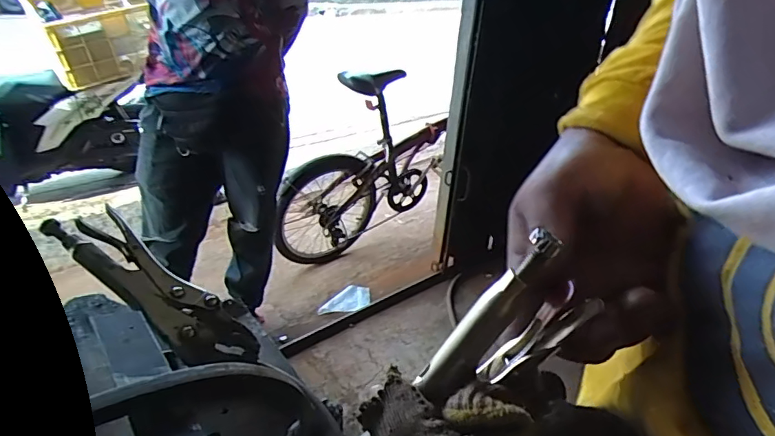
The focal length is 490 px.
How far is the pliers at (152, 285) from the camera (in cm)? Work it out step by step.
Edges: (39, 226), (259, 357)
True span across the line of sight ≈ 18.5 cm
Apparent span = √((259 − 39)² + (357 − 226)²) = 256 px
Depth = focal length × true span ÷ apparent span = 490 × 18.5 ÷ 256 = 35.4 cm
